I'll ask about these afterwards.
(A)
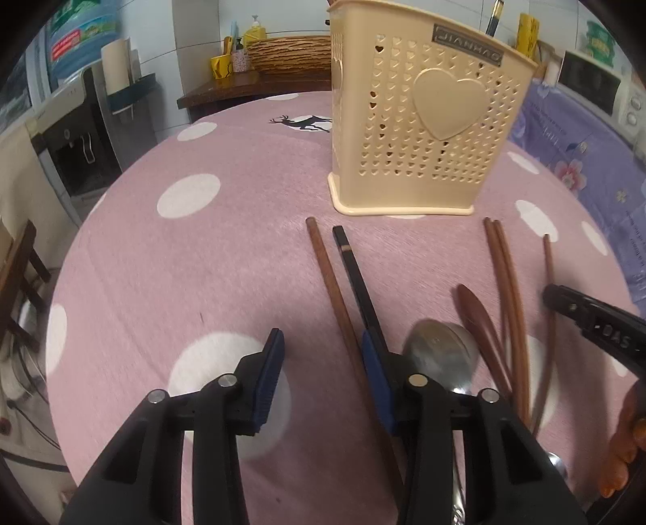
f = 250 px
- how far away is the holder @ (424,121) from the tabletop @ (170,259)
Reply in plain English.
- I'd say 20.0 cm.
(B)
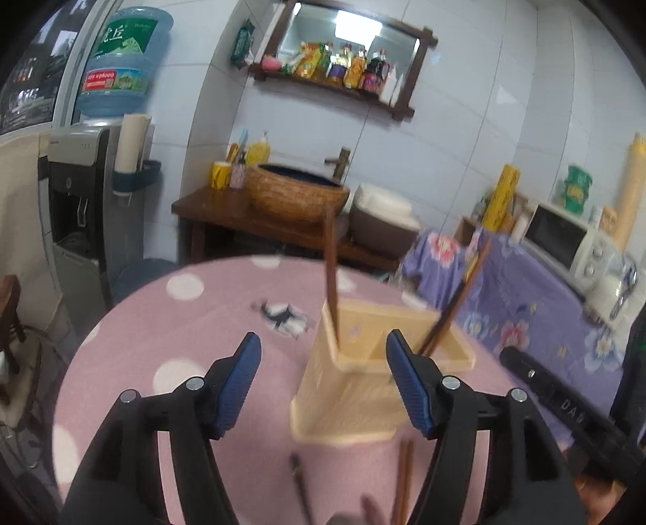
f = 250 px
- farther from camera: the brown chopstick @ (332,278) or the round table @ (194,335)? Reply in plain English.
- The more distant is the round table.
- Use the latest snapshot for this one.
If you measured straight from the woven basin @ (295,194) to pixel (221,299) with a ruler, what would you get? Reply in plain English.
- The distance is about 44.8 cm.
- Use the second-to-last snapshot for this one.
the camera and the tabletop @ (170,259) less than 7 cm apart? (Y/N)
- N
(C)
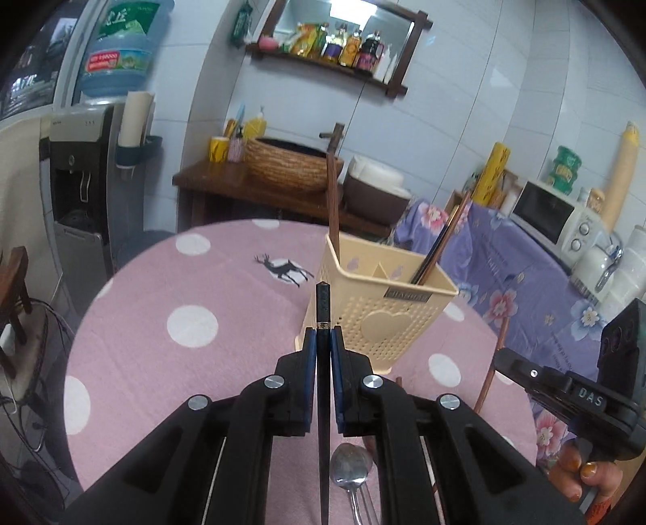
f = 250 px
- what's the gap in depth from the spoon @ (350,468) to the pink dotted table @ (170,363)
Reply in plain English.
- It's 3.4 cm farther away.
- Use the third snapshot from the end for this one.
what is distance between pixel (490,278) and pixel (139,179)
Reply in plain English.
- roughly 38.8 cm
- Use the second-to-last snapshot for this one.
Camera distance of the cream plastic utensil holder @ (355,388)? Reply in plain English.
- It's roughly 17.2 cm from the lens.
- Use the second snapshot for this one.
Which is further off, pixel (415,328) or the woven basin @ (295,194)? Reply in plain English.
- The woven basin @ (295,194), I'd say.
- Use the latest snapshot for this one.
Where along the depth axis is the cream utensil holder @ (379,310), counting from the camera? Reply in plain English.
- Somewhere near 23.0 cm.
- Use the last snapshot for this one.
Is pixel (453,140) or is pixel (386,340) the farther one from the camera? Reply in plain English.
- Pixel (453,140) is the farther one.
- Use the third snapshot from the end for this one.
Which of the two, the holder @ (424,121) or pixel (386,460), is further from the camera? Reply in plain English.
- That's the holder @ (424,121).
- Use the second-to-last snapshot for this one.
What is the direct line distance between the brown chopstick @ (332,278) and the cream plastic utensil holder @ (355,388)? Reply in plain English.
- 8.7 cm or so.
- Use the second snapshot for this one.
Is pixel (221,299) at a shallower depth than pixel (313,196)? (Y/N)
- Y
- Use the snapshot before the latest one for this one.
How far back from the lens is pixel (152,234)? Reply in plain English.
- Maybe 79.7 cm.
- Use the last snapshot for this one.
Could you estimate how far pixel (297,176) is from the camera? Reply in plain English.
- Approximately 77.0 cm.
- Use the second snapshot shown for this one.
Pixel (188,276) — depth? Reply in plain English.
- Somewhere near 41.0 cm.
